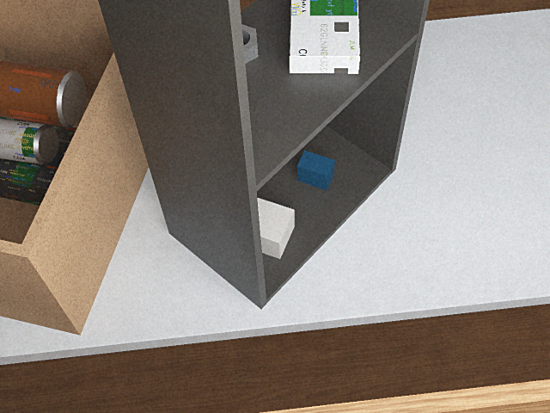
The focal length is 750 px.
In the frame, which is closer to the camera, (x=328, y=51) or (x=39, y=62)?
(x=328, y=51)

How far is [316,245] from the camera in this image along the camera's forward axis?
1020 mm

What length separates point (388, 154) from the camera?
105.7 centimetres

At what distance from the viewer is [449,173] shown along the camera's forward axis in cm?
108.7

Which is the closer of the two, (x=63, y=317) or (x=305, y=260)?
(x=63, y=317)

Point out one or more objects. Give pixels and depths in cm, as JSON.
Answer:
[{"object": "can", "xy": [41, 94], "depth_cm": 94.9}, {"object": "box", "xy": [324, 36], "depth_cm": 80.6}, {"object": "block", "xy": [315, 170], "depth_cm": 103.7}]

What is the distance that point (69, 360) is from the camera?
1717 mm

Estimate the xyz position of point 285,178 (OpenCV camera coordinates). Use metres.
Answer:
(0.015, -0.040, 1.077)

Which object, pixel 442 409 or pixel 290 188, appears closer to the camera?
pixel 442 409

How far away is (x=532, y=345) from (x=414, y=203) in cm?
81.5

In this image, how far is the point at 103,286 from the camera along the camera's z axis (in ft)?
3.311

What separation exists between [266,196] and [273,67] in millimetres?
277

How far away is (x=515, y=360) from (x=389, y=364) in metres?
0.281

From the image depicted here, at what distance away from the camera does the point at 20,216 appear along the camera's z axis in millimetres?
1065

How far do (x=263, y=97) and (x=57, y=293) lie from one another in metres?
0.333

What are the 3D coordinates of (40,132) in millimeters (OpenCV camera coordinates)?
(-303, -96, 974)

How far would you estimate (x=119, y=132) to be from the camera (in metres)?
0.967

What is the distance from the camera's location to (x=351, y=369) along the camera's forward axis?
1688 millimetres
